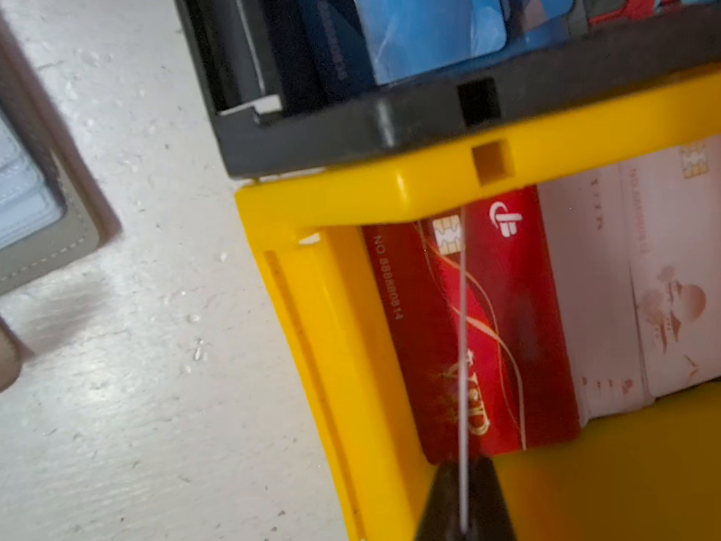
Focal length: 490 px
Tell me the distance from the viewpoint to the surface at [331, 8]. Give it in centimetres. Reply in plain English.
Looking through the camera, the surface at [331, 8] is about 13.4 cm away.
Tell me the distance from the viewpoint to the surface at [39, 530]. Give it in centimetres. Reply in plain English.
Looking through the camera, the surface at [39, 530] is about 19.8 cm away.
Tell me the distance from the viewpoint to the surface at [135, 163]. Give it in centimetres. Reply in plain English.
Looking through the camera, the surface at [135, 163] is about 16.3 cm away.
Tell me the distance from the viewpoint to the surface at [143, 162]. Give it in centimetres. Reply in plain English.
Looking through the camera, the surface at [143, 162] is about 16.3 cm away.
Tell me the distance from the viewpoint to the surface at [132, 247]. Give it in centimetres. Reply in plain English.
Looking through the camera, the surface at [132, 247] is about 17.0 cm away.
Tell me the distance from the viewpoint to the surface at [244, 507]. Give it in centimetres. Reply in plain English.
Looking through the camera, the surface at [244, 507] is about 19.4 cm away.
